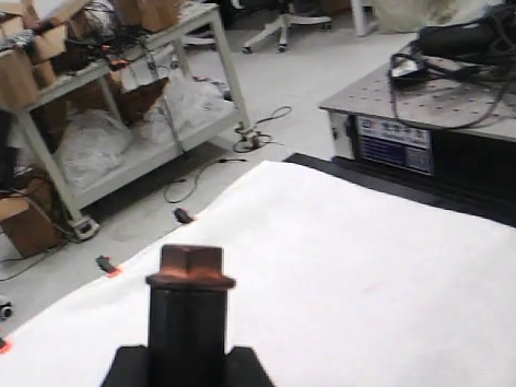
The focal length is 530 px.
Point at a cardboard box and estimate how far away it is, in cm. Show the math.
Position in the image: (28, 229)
Endpoints: (14, 196), (44, 251)
Size in pixels = sqrt((44 - 14)^2 + (251 - 196)^2) = 63 px
Physical size ≈ 26.2 cm
Depth = focal length * physical size / size in pixels = 530 * 26.2 / 63 = 220.4 cm
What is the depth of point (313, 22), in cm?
340.5
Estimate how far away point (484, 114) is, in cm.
59.0
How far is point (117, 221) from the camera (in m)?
2.31
